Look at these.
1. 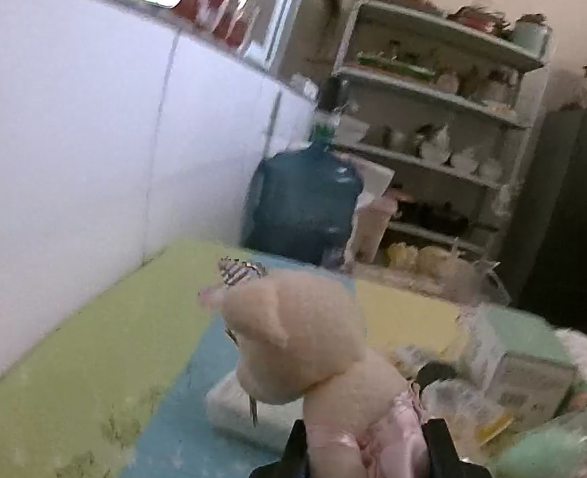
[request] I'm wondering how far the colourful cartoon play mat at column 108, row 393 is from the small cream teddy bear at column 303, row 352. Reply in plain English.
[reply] About 19.3 centimeters apart.
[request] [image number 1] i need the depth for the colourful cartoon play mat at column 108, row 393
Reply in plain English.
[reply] That's 23.6 centimeters.
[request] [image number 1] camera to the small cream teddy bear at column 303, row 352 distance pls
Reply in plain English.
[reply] It's about 10.4 centimeters away.
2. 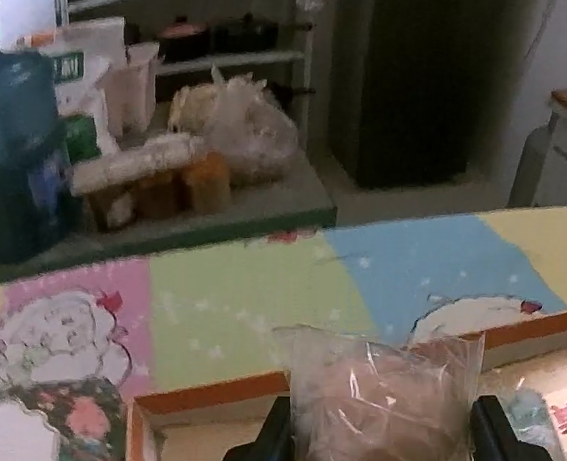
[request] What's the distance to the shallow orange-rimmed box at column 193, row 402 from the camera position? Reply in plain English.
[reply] The camera is 17.7 centimeters from the shallow orange-rimmed box at column 193, row 402.
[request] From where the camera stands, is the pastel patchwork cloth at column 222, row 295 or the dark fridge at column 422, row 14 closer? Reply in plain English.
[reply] It's the pastel patchwork cloth.
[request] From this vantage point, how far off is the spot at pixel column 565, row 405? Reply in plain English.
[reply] It's roughly 17.8 centimeters from the lens.
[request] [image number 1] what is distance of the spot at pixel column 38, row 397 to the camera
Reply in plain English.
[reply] The depth is 21.8 centimeters.
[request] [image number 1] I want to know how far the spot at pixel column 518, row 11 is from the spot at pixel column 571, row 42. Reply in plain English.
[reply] About 38.2 centimeters.
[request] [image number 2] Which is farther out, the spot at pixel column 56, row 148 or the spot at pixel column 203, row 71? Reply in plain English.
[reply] the spot at pixel column 203, row 71
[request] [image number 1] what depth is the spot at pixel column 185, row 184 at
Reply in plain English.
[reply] Looks like 56.8 centimeters.
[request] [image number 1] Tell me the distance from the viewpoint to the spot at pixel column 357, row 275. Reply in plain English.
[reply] Somewhere near 105.5 centimeters.
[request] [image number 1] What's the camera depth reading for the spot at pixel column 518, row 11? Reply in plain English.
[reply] That's 191.0 centimeters.
